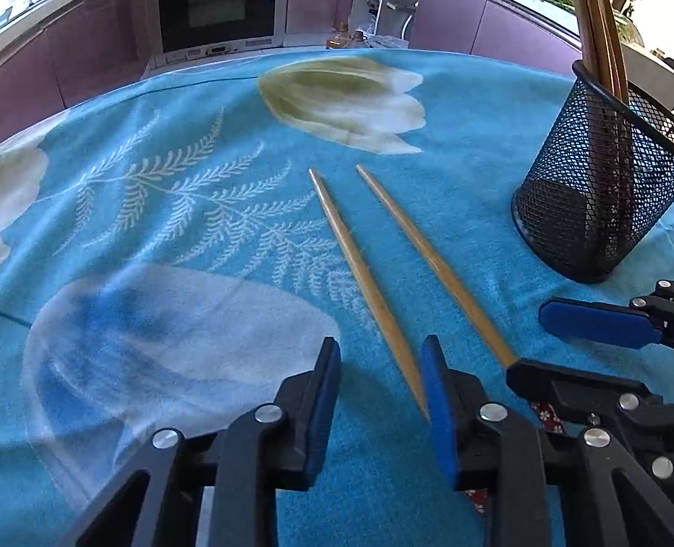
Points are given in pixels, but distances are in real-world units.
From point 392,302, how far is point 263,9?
7.851 ft

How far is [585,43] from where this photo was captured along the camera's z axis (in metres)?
0.111

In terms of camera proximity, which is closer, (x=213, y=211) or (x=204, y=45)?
(x=213, y=211)

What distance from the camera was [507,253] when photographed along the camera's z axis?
16.8cm

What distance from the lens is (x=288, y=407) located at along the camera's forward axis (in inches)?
3.26

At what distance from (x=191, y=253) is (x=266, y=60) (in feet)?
0.601

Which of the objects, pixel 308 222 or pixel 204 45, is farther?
pixel 204 45

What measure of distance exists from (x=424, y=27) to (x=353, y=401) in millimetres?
1431

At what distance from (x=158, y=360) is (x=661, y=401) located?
0.185 meters

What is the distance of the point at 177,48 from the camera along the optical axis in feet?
5.819

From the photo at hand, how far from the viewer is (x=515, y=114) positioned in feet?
0.845

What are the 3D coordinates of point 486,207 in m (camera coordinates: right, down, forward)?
(0.086, -0.038, 0.187)

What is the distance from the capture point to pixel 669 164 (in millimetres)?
90

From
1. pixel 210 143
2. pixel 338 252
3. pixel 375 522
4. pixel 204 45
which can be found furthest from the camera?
pixel 204 45

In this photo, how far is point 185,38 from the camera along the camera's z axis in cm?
173.4

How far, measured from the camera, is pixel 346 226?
0.169 metres

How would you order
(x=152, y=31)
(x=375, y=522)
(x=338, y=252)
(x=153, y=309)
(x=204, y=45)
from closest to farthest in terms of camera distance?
(x=375, y=522) < (x=153, y=309) < (x=338, y=252) < (x=152, y=31) < (x=204, y=45)

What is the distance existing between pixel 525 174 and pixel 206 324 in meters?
0.217

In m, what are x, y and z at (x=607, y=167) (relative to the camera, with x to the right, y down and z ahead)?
(0.127, -0.050, 0.123)

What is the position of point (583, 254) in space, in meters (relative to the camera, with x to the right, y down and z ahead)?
(0.129, -0.009, 0.151)

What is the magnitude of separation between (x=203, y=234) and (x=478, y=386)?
0.444 ft

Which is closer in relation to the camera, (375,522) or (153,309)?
(375,522)

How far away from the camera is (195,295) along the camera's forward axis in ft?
0.464
